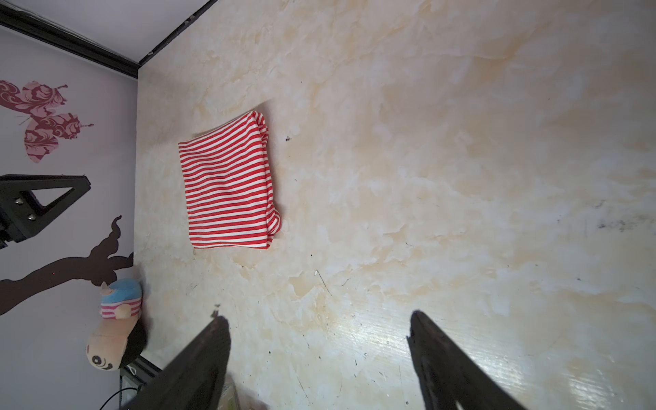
<question>How far does the arm still need to advance before the fingertips are even with the striped cloth seen at (233, 214)?
Options: 10.0 in | 19.9 in</question>
<answer>10.0 in</answer>
<question>Based on this wrist cam shot, is the striped cloth seen at (233, 214) left of where the TCP is now?
Options: No | Yes</question>
<answer>Yes</answer>
